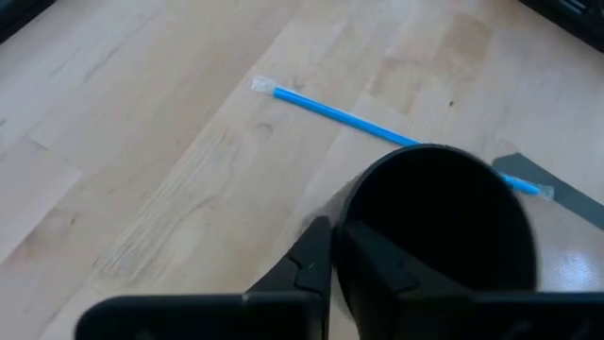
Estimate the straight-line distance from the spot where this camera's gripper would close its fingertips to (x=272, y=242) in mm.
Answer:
125

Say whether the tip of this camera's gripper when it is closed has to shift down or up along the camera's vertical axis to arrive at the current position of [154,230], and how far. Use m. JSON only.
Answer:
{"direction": "down", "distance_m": 0.021}

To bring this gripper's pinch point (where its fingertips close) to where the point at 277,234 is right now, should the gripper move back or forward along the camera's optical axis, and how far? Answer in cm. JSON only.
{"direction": "forward", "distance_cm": 11.9}

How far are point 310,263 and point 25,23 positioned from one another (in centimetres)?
30.4

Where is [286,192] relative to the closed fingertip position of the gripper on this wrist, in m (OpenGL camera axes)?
(-0.024, 0.004, -0.129)

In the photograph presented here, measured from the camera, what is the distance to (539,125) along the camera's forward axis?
0.310m

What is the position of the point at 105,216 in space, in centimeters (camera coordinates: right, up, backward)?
(-13.7, -3.0, -20.8)

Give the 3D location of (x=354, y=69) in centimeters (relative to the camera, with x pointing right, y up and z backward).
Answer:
(4.7, 9.7, -28.5)

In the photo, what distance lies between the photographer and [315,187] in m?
0.244

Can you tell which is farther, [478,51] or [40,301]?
[478,51]

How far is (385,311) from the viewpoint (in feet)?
0.210

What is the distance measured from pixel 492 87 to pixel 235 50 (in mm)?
259

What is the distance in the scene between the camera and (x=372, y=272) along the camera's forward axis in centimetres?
7.2

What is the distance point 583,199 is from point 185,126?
373 mm

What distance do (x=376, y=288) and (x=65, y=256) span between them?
0.708 feet

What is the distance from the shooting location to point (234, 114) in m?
0.248

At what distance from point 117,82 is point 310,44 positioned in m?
0.166

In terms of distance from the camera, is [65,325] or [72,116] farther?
[72,116]

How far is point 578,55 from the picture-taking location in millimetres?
353

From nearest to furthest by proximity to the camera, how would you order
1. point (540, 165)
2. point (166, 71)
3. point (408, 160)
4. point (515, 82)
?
point (408, 160) < point (166, 71) < point (540, 165) < point (515, 82)

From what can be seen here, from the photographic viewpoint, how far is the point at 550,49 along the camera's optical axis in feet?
1.136

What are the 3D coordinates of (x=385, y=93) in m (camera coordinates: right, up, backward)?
(0.075, 0.074, -0.284)

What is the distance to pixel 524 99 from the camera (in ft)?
1.038

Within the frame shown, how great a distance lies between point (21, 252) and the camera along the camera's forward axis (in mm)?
193

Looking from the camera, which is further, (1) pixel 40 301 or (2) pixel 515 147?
(2) pixel 515 147

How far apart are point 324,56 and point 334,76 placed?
0.072 feet

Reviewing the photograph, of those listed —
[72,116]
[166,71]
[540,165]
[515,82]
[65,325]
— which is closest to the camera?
[65,325]
